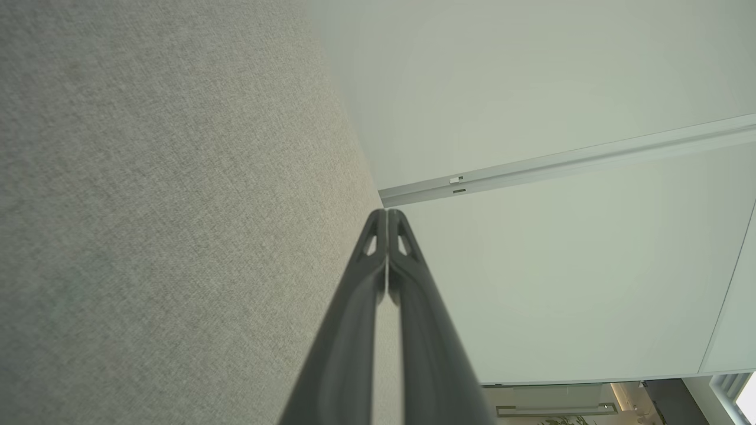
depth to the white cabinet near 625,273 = 85.7 cm.
